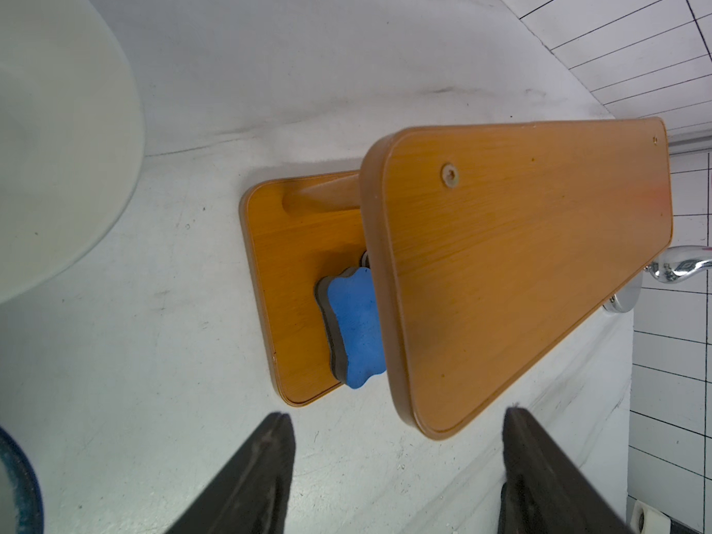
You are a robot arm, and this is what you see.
**Question:** The plain white bowl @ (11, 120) - right of the hand or not? Yes or no?
**Answer:** No.

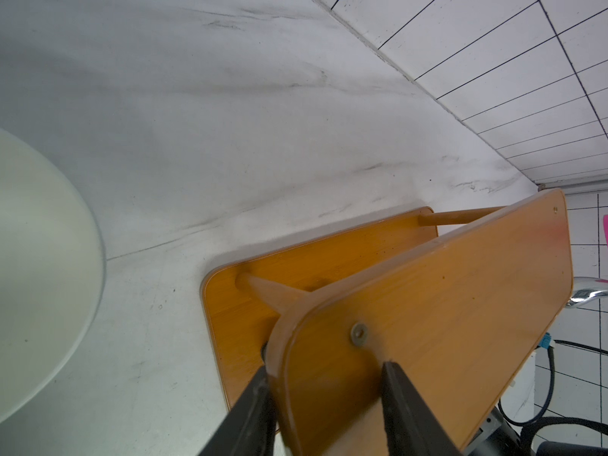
**Question:** The plain white bowl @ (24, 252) - right of the hand or not? Yes or no?
**Answer:** No.

